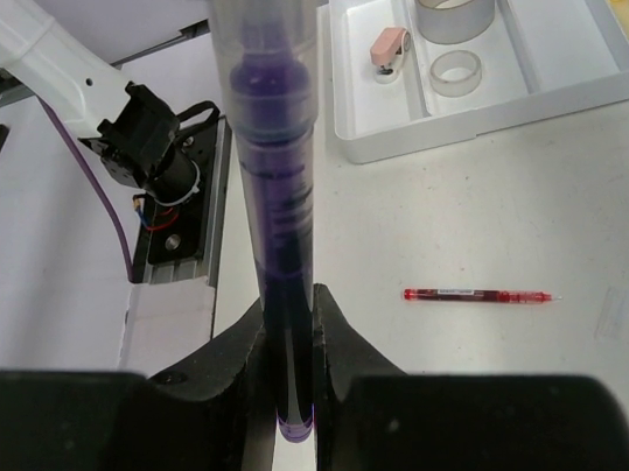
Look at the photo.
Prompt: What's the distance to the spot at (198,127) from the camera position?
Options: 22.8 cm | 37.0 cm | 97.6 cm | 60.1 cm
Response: 60.1 cm

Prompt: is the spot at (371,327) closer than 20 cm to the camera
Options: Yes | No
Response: No

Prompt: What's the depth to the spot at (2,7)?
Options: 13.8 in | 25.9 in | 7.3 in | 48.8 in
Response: 13.8 in

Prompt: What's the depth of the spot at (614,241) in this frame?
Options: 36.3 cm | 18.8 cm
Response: 36.3 cm

